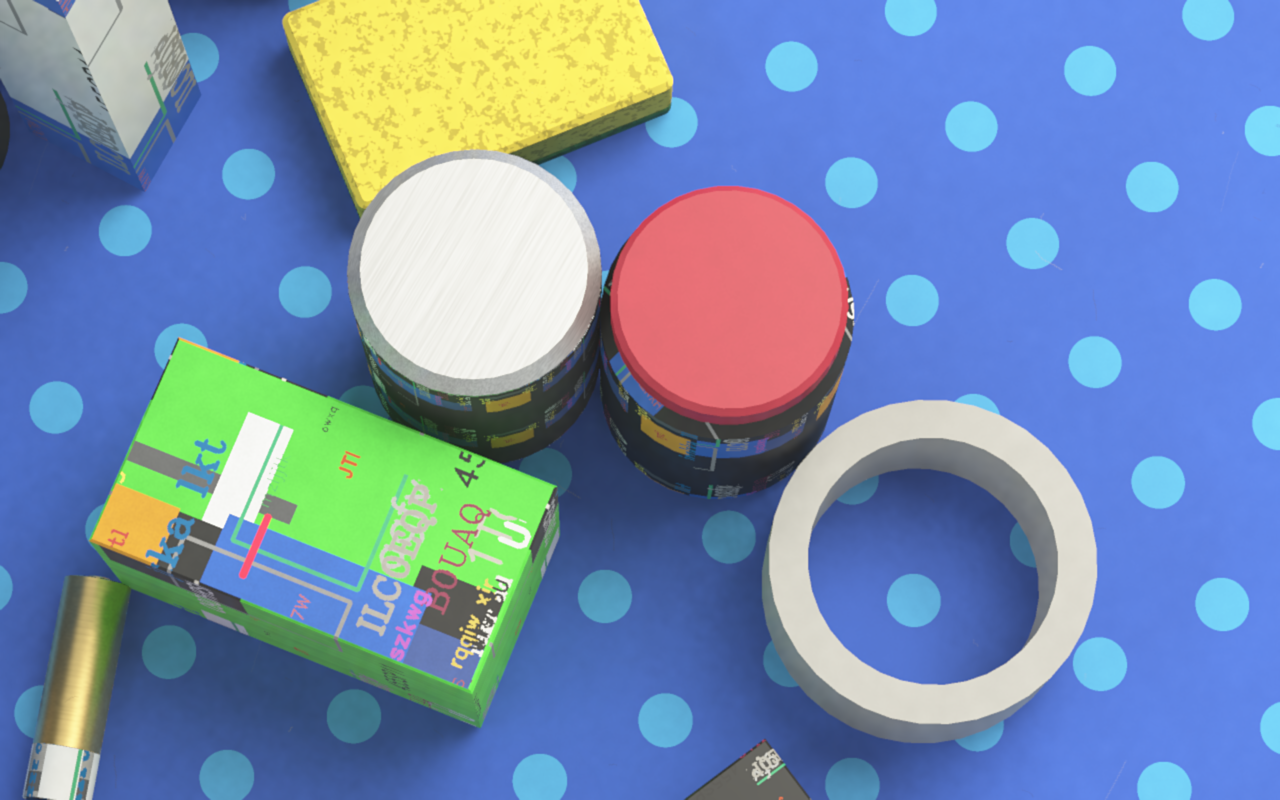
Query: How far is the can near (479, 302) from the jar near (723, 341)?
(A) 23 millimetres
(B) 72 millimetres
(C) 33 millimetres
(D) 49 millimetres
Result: (B)
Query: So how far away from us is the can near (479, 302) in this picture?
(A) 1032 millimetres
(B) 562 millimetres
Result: (A)
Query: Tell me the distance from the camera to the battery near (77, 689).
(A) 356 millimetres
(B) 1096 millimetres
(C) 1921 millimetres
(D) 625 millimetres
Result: (B)
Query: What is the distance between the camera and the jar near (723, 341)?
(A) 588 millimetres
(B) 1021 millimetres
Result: (B)
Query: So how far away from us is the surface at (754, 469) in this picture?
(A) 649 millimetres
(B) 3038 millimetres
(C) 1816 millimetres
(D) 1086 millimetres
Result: (D)
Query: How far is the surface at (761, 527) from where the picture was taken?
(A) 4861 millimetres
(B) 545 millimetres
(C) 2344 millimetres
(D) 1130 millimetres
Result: (D)
